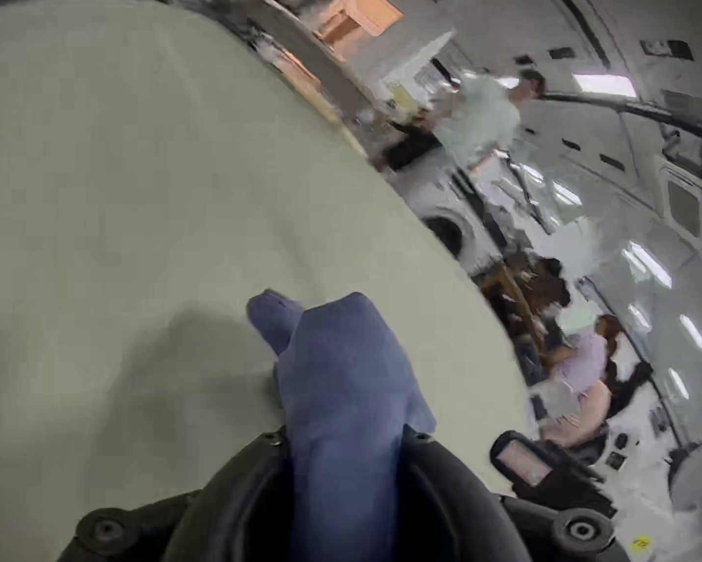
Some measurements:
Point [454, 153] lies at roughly 165.9 cm from the camera.
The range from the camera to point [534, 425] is 92.2 cm.
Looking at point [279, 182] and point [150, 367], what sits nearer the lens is point [150, 367].
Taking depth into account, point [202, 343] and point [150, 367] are 4.2 cm apart.
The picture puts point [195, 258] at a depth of 19.8 cm.
